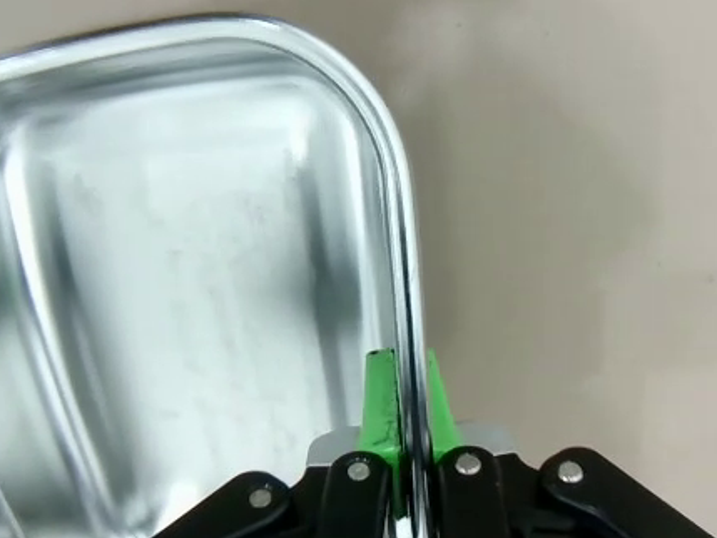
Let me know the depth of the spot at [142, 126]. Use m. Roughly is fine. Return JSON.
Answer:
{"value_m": 0.14}
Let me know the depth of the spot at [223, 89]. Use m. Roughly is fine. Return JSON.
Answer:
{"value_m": 0.14}
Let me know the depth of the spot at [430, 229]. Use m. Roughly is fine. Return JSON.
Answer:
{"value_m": 0.16}
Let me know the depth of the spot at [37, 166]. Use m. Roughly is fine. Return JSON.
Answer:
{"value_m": 0.15}
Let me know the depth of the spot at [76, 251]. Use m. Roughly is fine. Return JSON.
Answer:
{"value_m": 0.15}
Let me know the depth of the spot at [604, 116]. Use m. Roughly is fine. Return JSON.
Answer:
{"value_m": 0.15}
